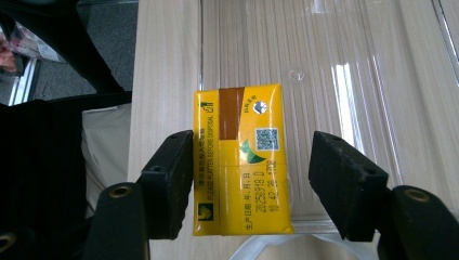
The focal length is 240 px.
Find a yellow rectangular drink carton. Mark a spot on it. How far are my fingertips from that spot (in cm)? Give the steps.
Where the fingertips would meet: pixel (247, 143), depth: about 11.2 cm
Yellow rectangular drink carton: pixel (241, 163), depth: about 9.7 cm
Forward = object depth - fingertip depth = 9.7 - 11.2 = -1.5 cm
Right of the fingertips: about -0.4 cm
Down from the fingertips: about 0.7 cm
Straight-line distance = sqrt(forward^2 + right^2 + down^2) = sqrt((-1.5)^2 + (-0.4)^2 + 0.7^2) = 1.7 cm
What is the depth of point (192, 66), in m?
0.241
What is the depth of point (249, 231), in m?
0.091
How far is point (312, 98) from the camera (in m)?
0.219
